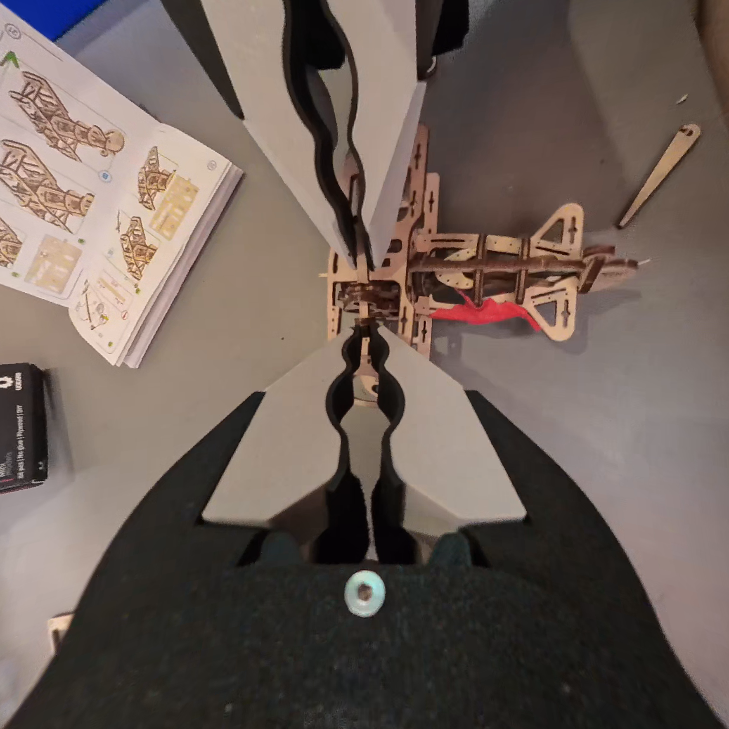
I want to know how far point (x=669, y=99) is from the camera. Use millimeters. 156 millimeters
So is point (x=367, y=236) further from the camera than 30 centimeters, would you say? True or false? False
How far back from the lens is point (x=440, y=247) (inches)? 6.2 inches
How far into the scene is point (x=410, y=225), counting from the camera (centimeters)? 14.6 centimeters
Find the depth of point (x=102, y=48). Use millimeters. 281 millimeters
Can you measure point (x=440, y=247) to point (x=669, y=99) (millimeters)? 131 millimeters
